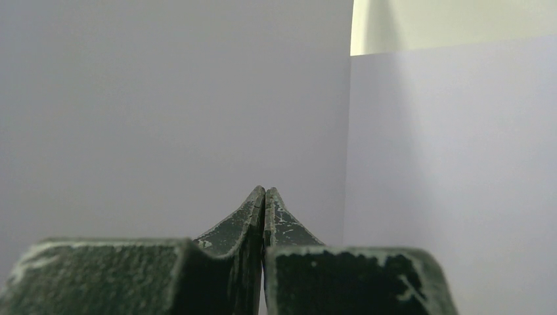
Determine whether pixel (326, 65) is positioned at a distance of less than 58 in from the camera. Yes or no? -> Yes.
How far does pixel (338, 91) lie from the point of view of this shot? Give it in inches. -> 32.4 in.
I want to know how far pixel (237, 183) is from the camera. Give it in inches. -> 26.8 in.
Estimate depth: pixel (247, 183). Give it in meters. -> 0.695 m.
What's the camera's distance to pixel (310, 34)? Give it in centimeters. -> 72.4 cm.
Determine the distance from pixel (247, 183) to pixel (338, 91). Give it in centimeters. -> 38.1 cm.
